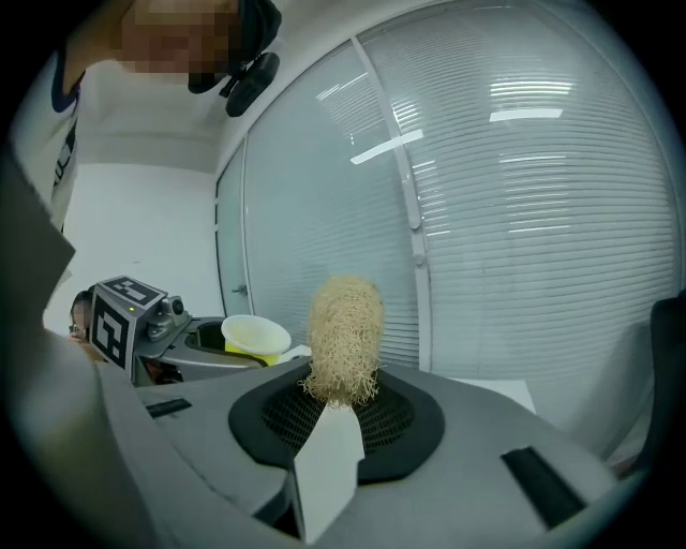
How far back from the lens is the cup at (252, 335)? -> 164 mm
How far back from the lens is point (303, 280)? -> 695 mm
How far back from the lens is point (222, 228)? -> 1339 mm
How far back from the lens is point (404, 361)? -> 472 mm
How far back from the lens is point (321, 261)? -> 628 mm
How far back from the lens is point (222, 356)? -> 112 mm
